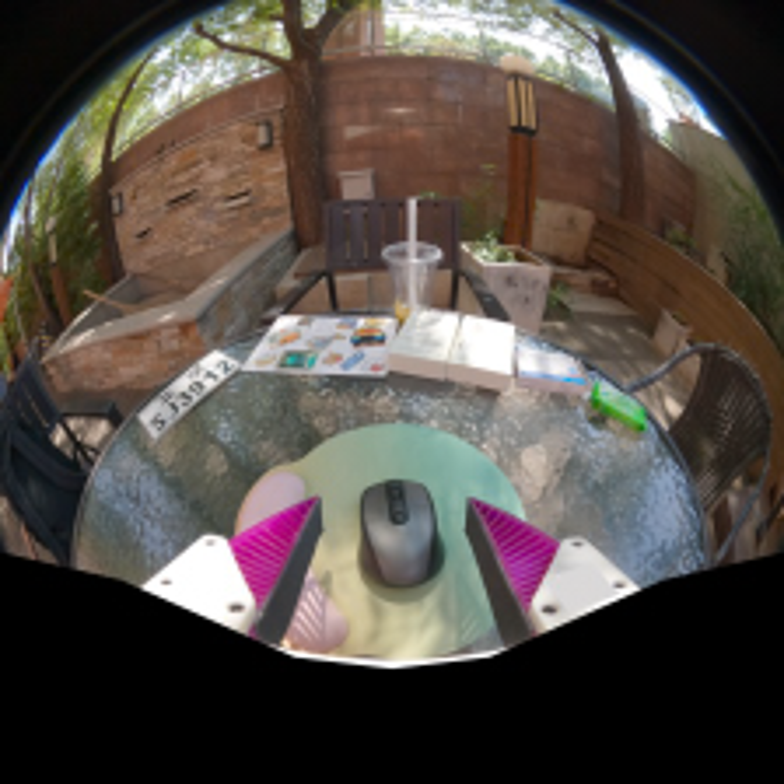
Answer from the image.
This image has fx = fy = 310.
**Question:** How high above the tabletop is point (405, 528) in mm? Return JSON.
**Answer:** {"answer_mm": 40}

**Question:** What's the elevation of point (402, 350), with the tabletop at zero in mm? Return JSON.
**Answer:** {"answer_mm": 26}

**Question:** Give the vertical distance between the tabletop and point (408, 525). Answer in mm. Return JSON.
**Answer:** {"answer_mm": 39}

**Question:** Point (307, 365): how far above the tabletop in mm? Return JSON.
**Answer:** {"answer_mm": 0}

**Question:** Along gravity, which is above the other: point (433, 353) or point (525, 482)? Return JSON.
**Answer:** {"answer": "point (433, 353)"}

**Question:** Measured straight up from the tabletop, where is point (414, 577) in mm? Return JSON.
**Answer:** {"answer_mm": 33}

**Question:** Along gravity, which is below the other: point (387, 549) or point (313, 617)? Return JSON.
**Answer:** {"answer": "point (313, 617)"}

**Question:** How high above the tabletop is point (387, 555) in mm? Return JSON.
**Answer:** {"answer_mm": 40}

